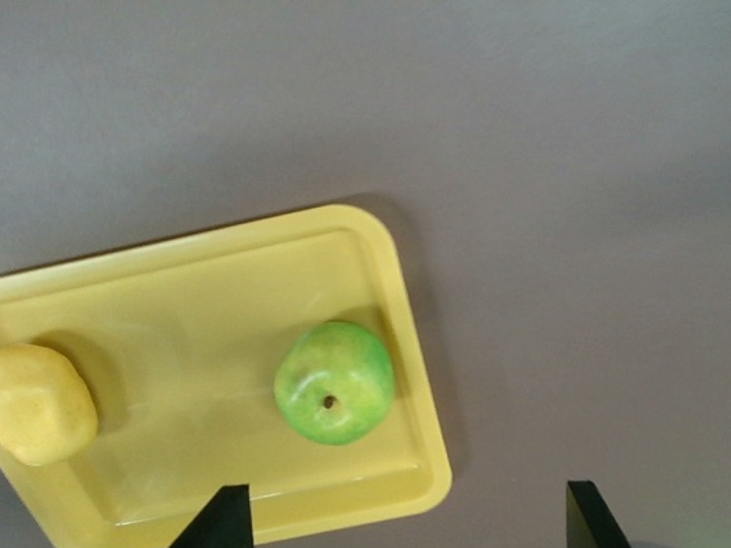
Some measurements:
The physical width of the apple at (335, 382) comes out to 8.0cm.
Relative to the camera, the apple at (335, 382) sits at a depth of 34.1cm.
